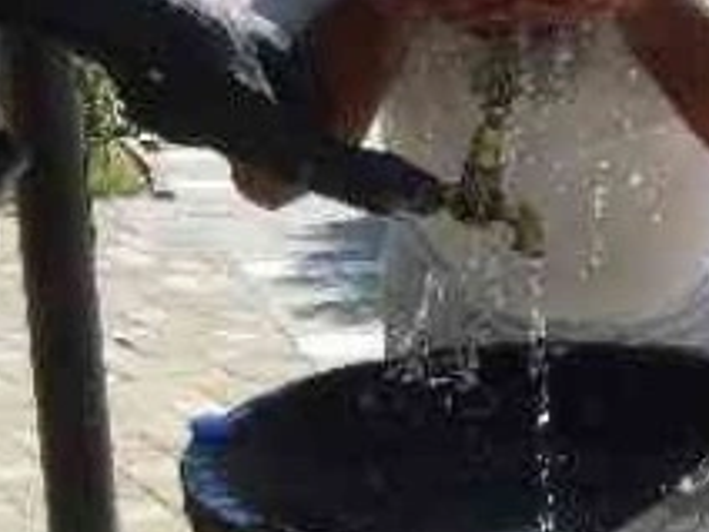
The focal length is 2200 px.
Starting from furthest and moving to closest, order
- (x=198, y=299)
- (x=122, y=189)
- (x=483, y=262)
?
1. (x=122, y=189)
2. (x=198, y=299)
3. (x=483, y=262)

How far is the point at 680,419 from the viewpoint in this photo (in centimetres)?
240

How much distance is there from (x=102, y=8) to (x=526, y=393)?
91 centimetres

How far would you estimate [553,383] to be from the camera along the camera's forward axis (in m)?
2.40

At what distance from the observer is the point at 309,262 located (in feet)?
30.4

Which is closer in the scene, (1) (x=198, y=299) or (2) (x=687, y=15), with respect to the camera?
(2) (x=687, y=15)

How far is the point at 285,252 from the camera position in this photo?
953cm

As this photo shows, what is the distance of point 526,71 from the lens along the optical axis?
7.46 ft

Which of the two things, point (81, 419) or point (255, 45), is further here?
point (81, 419)

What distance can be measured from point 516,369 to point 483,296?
0.46ft

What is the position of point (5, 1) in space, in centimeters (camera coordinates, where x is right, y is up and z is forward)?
(-26, 20, 166)

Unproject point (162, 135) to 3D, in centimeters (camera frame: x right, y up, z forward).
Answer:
(-15, 10, 172)

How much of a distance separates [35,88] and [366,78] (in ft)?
1.16

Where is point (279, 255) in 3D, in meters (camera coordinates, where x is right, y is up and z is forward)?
(-0.32, 0.04, 9.45)

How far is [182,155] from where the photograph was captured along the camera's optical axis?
13.6m

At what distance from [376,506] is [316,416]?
12cm

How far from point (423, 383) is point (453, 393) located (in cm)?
3

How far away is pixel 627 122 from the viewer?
2.40m

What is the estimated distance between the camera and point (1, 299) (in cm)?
834

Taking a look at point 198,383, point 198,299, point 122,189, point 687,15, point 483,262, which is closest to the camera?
point 687,15

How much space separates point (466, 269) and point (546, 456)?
0.24 meters

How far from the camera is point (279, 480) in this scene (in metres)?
2.25

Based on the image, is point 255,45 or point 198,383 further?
point 198,383
